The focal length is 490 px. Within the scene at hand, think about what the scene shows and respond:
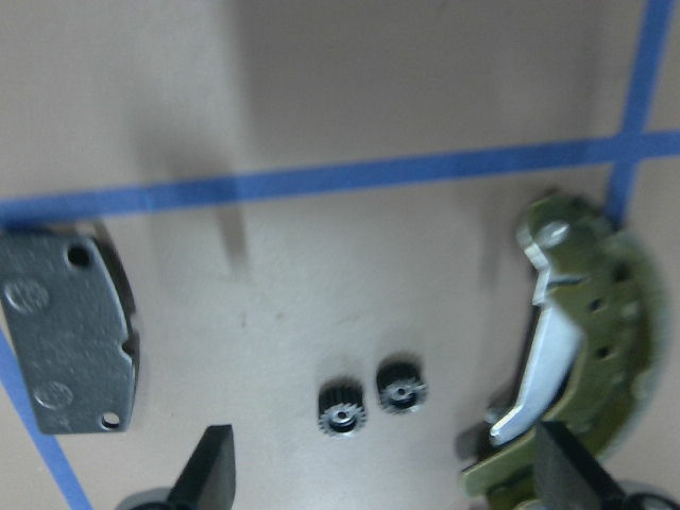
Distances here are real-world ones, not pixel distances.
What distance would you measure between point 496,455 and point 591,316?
0.082 meters

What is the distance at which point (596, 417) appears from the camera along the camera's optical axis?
0.218 meters

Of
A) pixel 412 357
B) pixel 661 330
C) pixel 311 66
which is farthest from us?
pixel 412 357

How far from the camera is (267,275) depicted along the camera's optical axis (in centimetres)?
18.7

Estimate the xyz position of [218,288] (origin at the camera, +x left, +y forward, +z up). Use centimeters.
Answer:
(4.7, 18.7, -1.2)

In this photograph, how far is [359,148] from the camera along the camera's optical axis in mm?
167

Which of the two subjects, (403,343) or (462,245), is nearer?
(462,245)

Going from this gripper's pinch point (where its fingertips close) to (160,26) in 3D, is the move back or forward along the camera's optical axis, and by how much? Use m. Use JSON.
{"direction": "back", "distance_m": 0.018}

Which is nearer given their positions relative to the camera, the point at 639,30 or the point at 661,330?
the point at 639,30

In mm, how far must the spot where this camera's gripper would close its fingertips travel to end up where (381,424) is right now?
75

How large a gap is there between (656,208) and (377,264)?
11.1cm

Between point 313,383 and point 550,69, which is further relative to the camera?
point 313,383

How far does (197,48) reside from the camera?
0.146 m

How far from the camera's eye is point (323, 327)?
20.1cm

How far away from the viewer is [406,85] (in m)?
0.159

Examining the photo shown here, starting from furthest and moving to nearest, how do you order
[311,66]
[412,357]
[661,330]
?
[412,357] → [661,330] → [311,66]

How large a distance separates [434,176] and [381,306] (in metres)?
0.057

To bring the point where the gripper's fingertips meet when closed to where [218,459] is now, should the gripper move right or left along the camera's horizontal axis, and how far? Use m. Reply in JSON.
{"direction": "left", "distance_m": 0.045}

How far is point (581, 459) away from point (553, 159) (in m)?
0.103

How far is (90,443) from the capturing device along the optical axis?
0.217 metres

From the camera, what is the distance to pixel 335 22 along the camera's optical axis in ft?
0.482

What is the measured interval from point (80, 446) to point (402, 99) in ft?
0.655

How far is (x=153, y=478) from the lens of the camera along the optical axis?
0.232 meters

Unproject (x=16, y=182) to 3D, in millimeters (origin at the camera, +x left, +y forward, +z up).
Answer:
(106, 159, 24)

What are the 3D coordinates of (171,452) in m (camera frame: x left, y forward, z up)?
(0.078, 0.225, -0.089)

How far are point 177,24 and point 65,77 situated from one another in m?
0.037

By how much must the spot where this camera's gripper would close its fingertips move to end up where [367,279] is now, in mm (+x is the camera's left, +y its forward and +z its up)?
(3, 32, 48)
